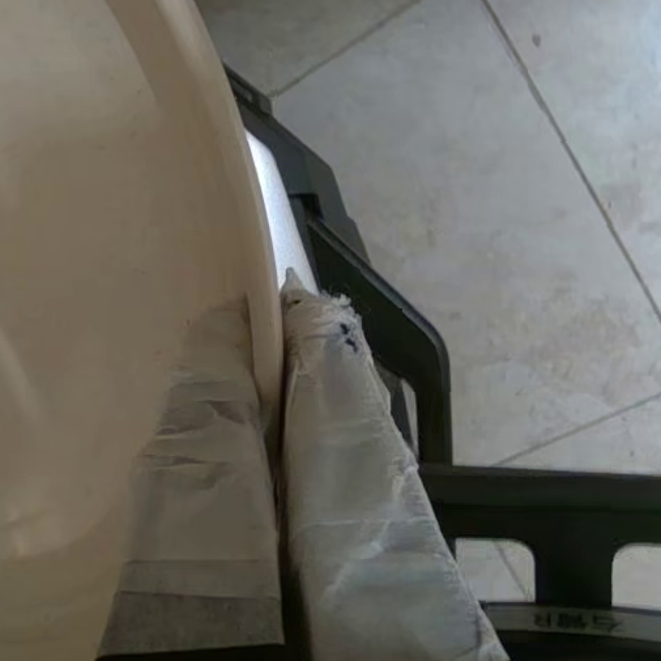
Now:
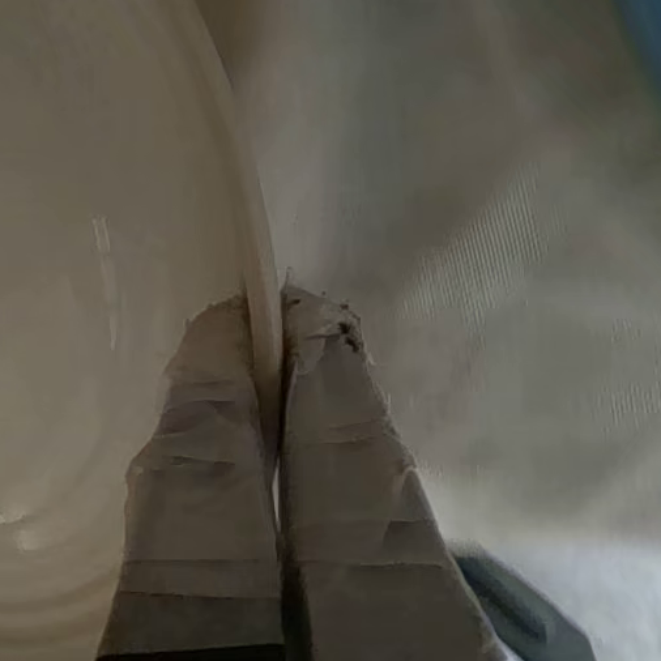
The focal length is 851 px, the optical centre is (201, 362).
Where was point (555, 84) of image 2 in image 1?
out of view
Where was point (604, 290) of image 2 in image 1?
out of view
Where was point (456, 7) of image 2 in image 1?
out of view
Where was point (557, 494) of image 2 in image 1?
out of view
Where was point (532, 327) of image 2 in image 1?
out of view
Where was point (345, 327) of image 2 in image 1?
on the gripper
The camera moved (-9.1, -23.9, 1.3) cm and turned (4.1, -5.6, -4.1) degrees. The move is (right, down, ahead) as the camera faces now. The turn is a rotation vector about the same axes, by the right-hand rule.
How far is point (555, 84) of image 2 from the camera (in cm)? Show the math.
In image 1: out of view, so can't triangulate
Depth ≈ 13.4 cm
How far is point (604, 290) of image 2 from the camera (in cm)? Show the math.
In image 1: out of view, so can't triangulate
Depth ≈ 13.9 cm
